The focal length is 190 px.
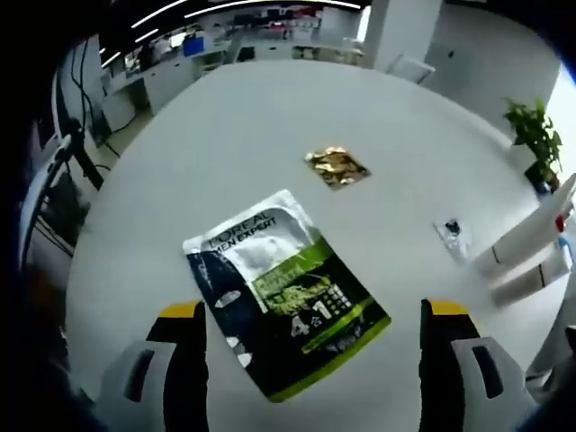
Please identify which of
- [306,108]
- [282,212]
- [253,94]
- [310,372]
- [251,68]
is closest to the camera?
[310,372]

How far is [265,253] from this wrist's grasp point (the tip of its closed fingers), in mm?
54

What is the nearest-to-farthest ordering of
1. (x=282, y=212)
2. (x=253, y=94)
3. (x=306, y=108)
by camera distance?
(x=282, y=212) → (x=306, y=108) → (x=253, y=94)

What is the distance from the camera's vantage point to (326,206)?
0.195 metres

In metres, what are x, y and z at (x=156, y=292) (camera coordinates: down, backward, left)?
(0.066, -0.128, 0.142)

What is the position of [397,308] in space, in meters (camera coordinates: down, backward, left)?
(0.076, -0.143, -0.080)

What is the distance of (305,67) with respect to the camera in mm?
555

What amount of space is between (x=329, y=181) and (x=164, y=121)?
0.404 m

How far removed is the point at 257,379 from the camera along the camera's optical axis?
104mm

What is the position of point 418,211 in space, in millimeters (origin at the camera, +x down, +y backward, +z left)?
(-12, -203, -136)

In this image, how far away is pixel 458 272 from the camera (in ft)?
0.532

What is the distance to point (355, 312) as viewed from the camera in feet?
0.454

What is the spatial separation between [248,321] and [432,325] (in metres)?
0.125

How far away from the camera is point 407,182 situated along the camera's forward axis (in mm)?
230

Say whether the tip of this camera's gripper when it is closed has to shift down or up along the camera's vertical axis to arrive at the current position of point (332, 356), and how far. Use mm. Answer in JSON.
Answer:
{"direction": "down", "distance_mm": 53}

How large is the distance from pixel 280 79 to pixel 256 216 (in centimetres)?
47.4

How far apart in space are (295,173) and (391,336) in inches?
7.74

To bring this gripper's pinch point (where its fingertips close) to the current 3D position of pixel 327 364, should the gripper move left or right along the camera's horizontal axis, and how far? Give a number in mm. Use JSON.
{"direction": "right", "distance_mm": 18}

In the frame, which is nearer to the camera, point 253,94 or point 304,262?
point 304,262

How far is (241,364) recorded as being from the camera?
0.109 meters

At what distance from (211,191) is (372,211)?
18.0 centimetres

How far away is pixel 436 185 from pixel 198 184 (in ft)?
1.070

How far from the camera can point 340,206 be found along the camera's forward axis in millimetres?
197

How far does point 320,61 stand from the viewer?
26.08 inches

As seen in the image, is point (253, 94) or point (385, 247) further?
point (253, 94)

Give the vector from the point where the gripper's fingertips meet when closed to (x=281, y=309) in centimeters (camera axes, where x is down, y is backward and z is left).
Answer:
(1.7, -1.2, 1.7)

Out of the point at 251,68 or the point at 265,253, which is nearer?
the point at 265,253
